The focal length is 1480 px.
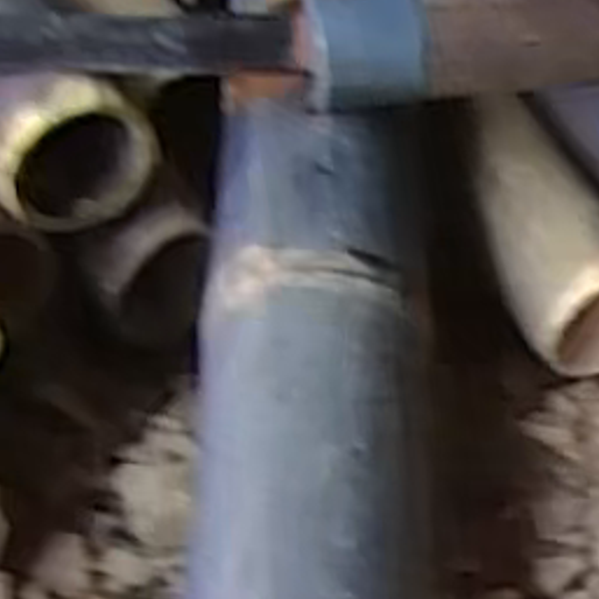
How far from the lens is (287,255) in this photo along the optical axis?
464 mm

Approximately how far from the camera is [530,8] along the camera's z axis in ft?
1.550

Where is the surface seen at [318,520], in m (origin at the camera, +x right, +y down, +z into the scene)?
(0.005, 0.061, 0.411)

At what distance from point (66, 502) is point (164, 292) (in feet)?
0.285

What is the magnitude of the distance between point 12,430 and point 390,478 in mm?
143

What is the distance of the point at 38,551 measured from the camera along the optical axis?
47.9 centimetres

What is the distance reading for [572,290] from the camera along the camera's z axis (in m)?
0.512

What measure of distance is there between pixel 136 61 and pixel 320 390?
128mm

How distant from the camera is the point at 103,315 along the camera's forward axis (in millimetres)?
526

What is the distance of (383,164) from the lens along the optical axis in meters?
0.494

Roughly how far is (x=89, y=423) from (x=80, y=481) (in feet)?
0.073

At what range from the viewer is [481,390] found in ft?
1.789

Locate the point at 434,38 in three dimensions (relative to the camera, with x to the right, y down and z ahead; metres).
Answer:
(0.044, -0.084, 0.473)

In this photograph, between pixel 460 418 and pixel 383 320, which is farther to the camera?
pixel 460 418

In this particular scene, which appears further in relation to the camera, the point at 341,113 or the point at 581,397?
the point at 581,397

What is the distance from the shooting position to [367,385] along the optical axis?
44.0cm

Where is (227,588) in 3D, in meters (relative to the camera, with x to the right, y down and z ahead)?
(-0.020, 0.078, 0.406)

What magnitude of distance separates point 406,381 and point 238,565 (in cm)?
8.3

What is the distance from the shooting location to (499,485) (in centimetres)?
51.7

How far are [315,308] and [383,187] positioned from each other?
5.9 centimetres

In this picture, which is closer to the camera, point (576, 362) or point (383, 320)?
point (383, 320)
